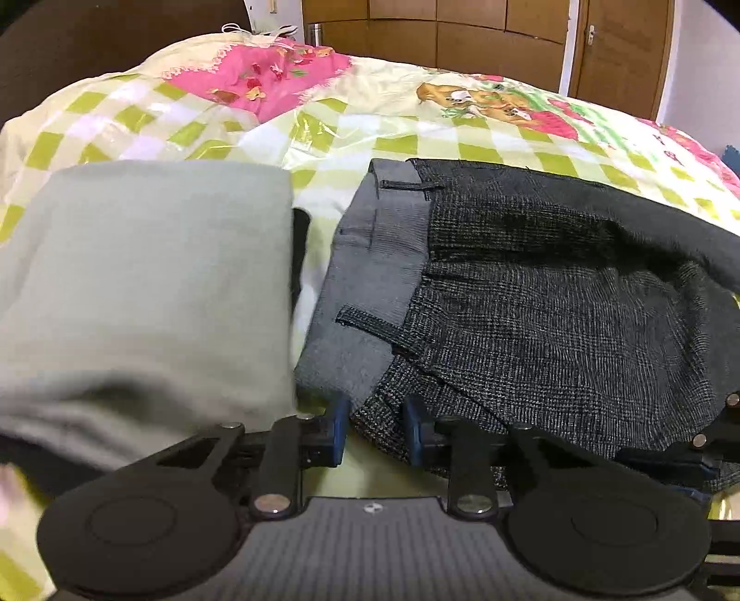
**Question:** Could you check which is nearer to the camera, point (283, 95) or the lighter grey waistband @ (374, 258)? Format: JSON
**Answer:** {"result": "lighter grey waistband @ (374, 258)"}

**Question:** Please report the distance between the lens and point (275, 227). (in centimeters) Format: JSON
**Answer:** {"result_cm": 19.8}

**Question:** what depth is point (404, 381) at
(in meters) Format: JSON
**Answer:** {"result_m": 0.169}

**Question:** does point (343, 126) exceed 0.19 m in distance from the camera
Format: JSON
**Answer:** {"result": true}

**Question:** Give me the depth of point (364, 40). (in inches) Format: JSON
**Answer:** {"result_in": 66.1}

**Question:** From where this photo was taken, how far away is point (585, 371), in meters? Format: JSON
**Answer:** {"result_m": 0.167}

